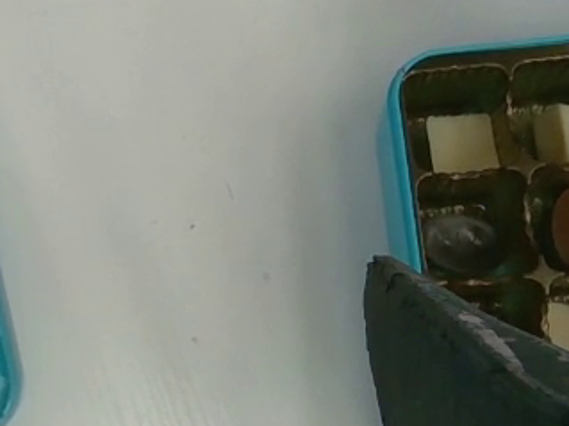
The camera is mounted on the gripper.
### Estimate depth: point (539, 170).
33.1 cm

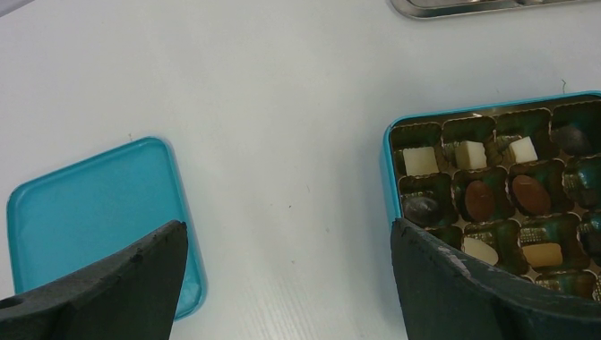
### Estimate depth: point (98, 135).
41.7 cm

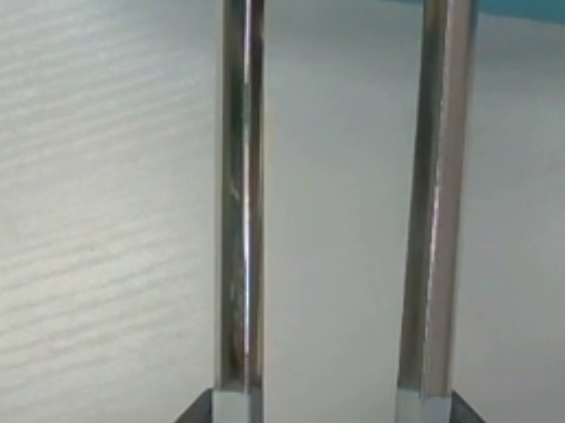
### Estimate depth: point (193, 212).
22.7 cm

